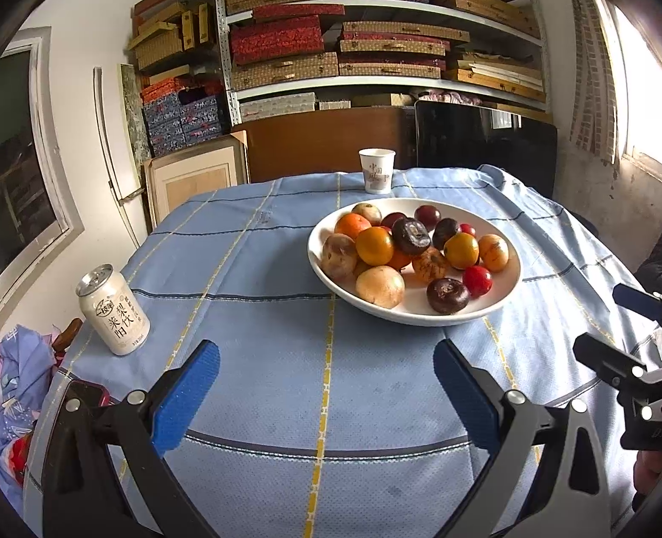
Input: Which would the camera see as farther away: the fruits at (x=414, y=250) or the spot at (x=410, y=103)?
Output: It would be the spot at (x=410, y=103).
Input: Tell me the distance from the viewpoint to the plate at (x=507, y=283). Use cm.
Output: It's 23.4cm away.
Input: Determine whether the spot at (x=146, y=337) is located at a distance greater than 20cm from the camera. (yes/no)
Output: yes
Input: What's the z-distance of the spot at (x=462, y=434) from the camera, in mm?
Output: The spot at (x=462, y=434) sits about 145mm away.
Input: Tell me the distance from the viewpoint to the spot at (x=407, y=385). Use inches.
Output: Close to 7.3in.
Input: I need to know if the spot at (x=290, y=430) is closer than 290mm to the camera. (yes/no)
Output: yes
